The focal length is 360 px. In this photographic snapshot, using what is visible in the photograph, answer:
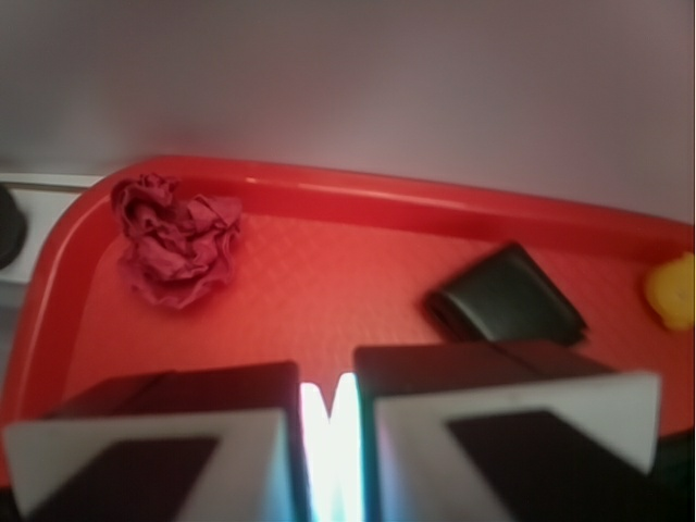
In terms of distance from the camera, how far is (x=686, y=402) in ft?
0.478

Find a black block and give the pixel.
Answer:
(507,299)
